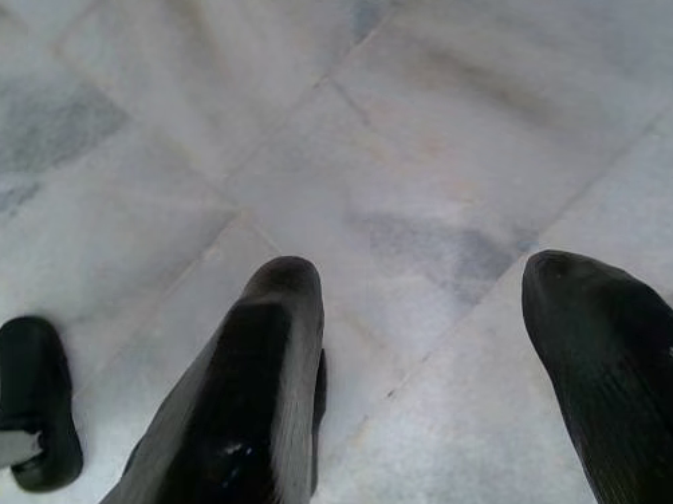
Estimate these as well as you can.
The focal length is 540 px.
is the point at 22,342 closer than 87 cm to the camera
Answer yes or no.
yes

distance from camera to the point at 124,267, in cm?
66.3 cm

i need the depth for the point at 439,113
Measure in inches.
26.1 in

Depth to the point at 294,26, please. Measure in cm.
67.8 cm

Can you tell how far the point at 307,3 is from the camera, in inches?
26.8 in

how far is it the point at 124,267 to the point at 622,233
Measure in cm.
60.6 cm

